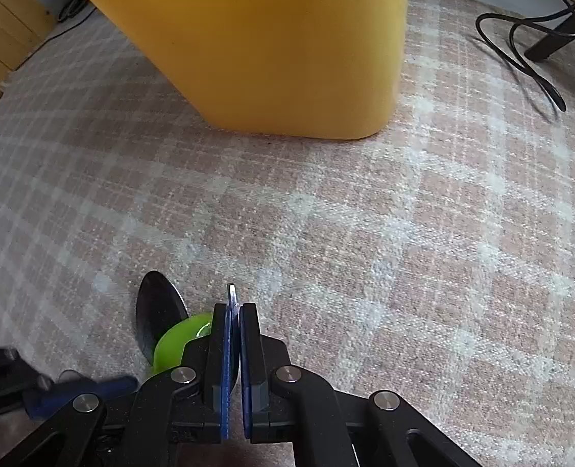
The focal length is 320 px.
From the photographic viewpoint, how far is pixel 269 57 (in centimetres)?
10.7

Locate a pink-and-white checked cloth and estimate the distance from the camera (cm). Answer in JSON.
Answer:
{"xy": [394, 250], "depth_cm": 13.7}

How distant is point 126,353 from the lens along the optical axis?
0.479 ft

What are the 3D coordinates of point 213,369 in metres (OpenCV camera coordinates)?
(-0.020, 0.038, 0.080)

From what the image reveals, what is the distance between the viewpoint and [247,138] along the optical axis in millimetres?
174

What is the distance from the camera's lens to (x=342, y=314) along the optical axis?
0.435 feet

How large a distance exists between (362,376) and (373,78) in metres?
0.123

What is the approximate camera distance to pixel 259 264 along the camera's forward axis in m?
0.148

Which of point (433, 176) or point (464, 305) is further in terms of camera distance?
point (433, 176)

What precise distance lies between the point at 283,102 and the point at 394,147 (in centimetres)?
6.1

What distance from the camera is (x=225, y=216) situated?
161 millimetres

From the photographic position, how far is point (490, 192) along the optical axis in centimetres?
13.4

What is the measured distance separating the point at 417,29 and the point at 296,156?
0.465 feet

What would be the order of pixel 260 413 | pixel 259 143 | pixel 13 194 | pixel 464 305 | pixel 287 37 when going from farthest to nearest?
pixel 13 194 > pixel 259 143 > pixel 464 305 > pixel 287 37 > pixel 260 413

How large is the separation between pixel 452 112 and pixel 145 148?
0.196 m

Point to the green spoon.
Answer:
(180, 342)

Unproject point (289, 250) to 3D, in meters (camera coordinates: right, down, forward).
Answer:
(0.001, 0.008, 0.147)

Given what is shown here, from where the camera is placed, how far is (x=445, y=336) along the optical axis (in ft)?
0.391

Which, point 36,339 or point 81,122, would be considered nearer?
point 36,339
